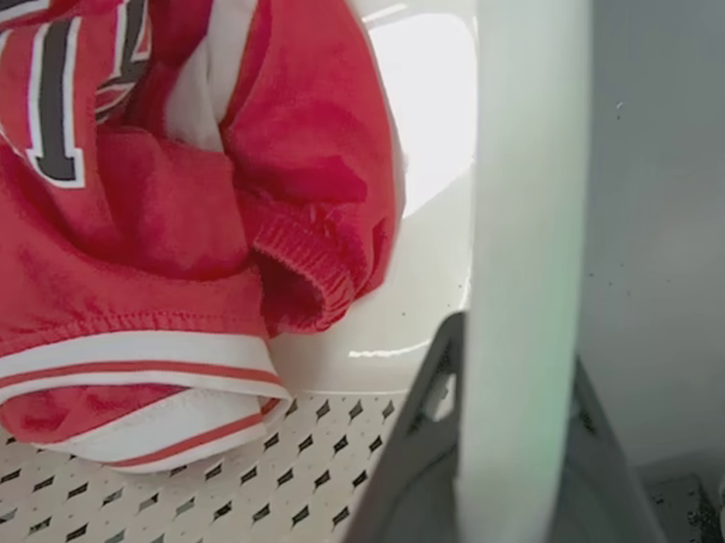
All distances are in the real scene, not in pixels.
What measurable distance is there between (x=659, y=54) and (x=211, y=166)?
0.16 metres

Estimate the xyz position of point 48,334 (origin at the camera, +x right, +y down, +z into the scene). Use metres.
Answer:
(-0.092, 0.019, 0.224)

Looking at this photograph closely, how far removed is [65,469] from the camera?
0.24 meters

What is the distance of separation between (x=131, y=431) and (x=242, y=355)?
0.136 feet

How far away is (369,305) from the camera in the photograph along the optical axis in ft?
0.86

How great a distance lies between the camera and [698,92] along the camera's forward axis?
0.23 m

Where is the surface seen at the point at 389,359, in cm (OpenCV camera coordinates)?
(1.0, 3.3, 26.0)

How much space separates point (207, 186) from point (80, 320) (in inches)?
2.13

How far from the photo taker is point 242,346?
0.746 ft

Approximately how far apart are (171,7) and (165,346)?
112mm

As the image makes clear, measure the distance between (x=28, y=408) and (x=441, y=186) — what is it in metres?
0.15

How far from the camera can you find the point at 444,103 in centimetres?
24.3

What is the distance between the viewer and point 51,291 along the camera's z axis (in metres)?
0.22

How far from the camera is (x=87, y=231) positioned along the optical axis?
0.704 feet

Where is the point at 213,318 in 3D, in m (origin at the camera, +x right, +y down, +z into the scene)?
(-0.045, 0.014, 0.224)

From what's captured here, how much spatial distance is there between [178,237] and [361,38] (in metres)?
0.09

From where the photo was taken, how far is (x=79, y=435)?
233 millimetres

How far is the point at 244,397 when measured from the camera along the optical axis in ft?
0.76
